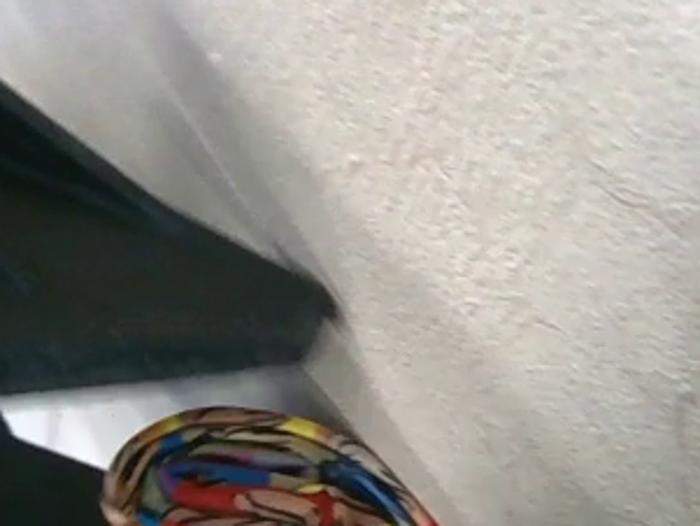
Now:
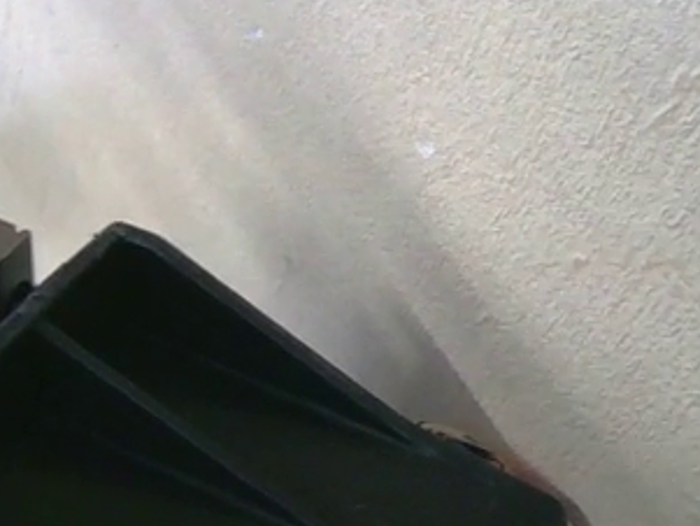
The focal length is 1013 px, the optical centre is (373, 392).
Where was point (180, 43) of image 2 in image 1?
out of view
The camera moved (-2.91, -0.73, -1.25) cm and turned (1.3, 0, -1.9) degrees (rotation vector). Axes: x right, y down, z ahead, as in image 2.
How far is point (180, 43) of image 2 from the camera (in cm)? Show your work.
In image 1: out of view, so can't triangulate
Depth ≈ 21.9 cm
